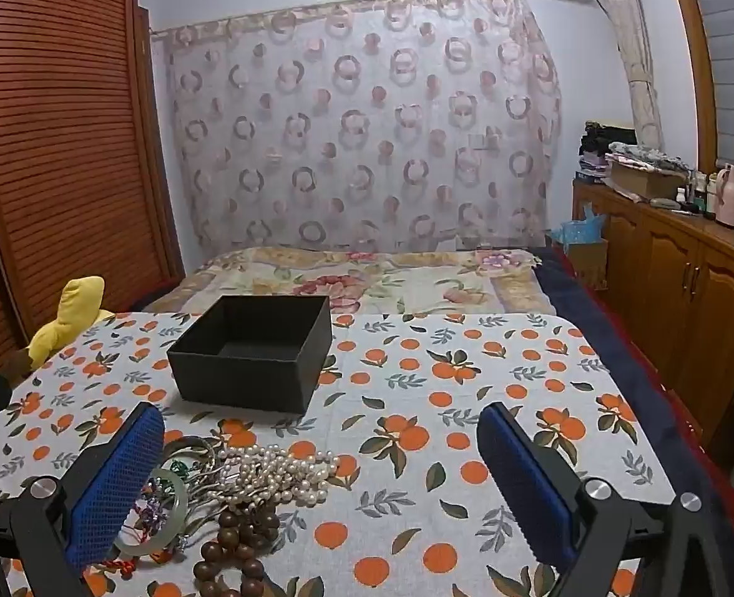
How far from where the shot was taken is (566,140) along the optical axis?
194.1 cm

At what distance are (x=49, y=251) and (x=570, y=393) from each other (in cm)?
115.7

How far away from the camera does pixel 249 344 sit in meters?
0.427

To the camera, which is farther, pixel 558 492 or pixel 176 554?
pixel 176 554

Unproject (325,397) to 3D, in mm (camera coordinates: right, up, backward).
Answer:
(-37, -91, -344)

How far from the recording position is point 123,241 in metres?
1.112

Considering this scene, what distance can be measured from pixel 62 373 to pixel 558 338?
24.10 inches

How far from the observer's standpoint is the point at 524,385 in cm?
34.2

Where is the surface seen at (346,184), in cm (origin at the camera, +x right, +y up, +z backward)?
(-10.9, 65.9, -216.0)

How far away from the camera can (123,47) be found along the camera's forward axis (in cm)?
97.0

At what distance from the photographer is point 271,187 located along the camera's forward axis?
7.156 feet

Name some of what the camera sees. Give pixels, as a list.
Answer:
- white pearl strand (276, 476)
- jade bangle (177, 511)
- wooden cabinet (697, 279)
- brown wooden bead bracelet (232, 560)
- open black box (254, 354)

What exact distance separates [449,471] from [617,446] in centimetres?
14.9

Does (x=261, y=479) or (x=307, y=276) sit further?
(x=307, y=276)

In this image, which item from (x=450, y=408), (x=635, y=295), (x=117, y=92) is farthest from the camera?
(x=635, y=295)

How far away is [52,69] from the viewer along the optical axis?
668 millimetres

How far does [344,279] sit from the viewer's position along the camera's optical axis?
1372 millimetres

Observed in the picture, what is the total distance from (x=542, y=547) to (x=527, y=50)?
2.387m
